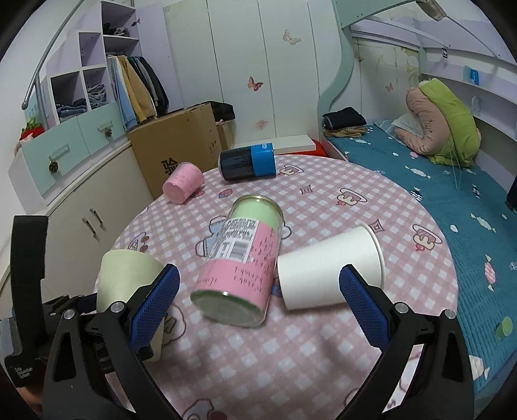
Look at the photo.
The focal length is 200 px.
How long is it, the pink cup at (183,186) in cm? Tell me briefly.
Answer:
Estimated 8.9 centimetres.
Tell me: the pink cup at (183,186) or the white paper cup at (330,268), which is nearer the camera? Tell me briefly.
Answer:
Going with the white paper cup.
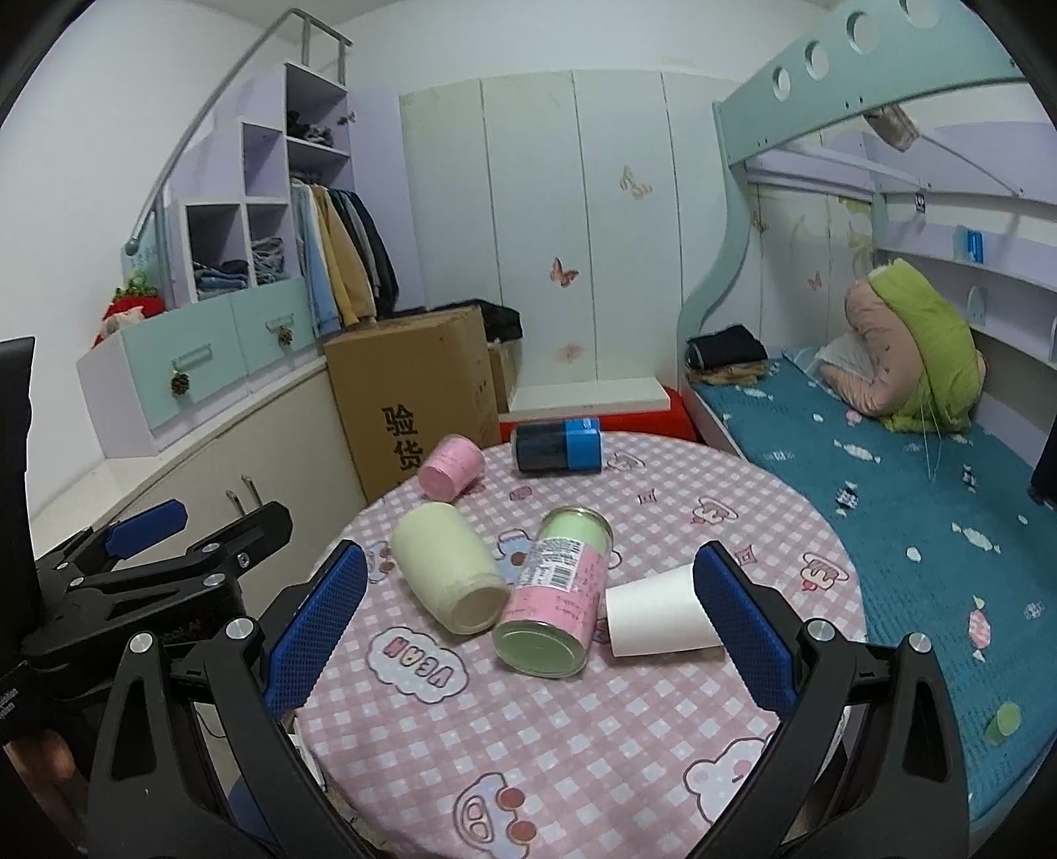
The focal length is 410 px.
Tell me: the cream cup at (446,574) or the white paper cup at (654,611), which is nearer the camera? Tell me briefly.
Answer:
Going with the white paper cup.
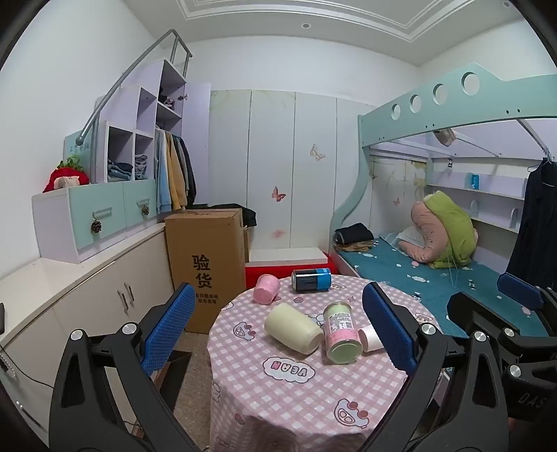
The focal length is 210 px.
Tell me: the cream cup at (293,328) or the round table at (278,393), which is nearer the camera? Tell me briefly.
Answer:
Going with the round table.
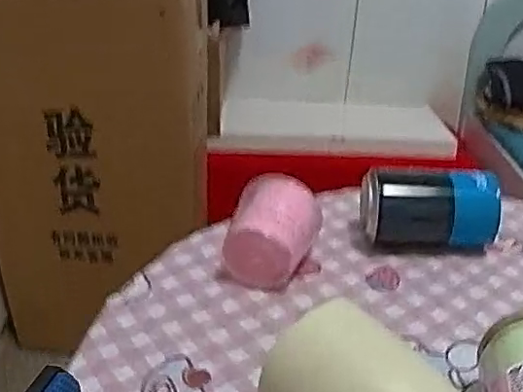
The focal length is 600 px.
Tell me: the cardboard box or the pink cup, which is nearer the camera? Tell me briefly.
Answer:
Going with the pink cup.
